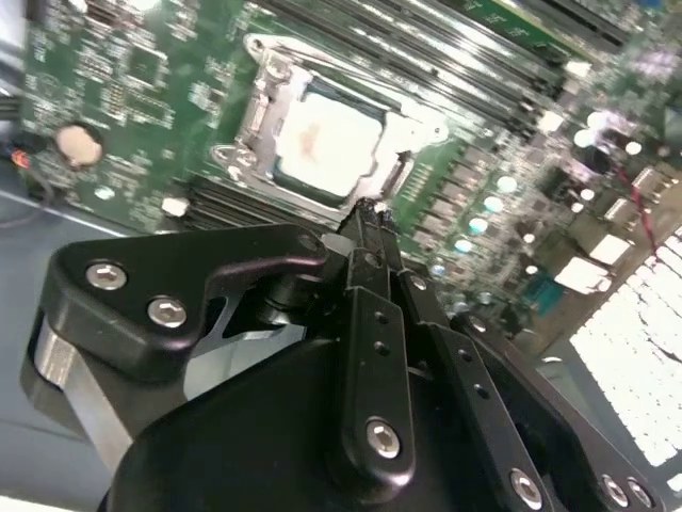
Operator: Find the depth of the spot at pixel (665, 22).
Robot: 18 cm
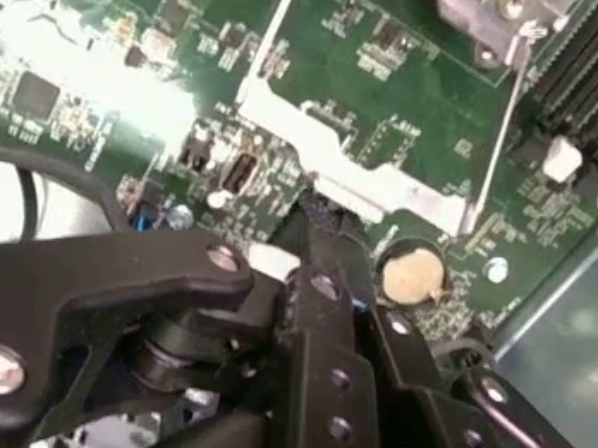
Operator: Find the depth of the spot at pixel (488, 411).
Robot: 11 cm
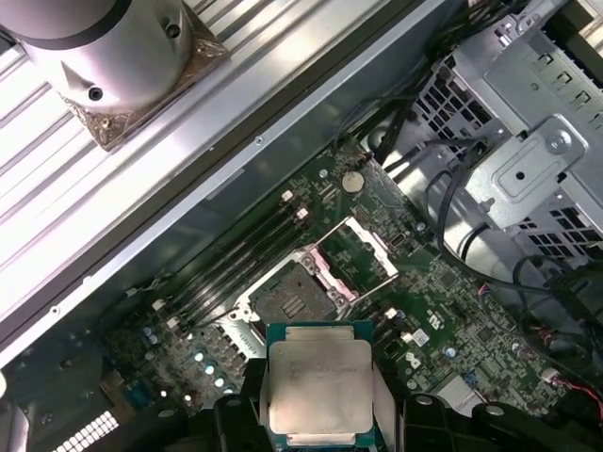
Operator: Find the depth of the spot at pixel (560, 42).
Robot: 27 cm
